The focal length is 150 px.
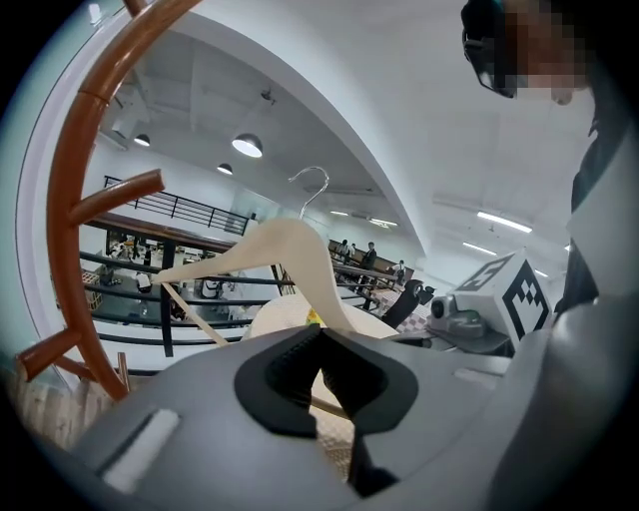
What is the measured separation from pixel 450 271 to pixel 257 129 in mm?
8742

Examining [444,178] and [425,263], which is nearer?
[444,178]

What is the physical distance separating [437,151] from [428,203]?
1895mm

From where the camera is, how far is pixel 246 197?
19.677ft

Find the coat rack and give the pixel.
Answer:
(71,190)

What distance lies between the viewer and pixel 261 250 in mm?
143

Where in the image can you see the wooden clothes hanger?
[266,249]

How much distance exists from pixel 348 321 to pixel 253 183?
693.7 cm

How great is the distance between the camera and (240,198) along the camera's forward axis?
5833 millimetres

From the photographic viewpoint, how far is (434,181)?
3.038m

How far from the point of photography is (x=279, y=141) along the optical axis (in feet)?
12.669

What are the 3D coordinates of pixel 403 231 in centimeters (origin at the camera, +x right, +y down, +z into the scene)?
(387.5, -102.9, 645.9)

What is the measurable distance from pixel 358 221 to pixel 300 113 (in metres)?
5.679

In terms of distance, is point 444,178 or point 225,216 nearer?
point 444,178

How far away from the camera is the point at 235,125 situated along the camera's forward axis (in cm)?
320.6

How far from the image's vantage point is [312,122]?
2786 millimetres

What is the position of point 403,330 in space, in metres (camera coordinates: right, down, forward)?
(1.108, 1.036, 1.727)

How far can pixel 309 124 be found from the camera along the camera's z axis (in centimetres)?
287.9

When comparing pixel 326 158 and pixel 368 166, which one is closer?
pixel 368 166
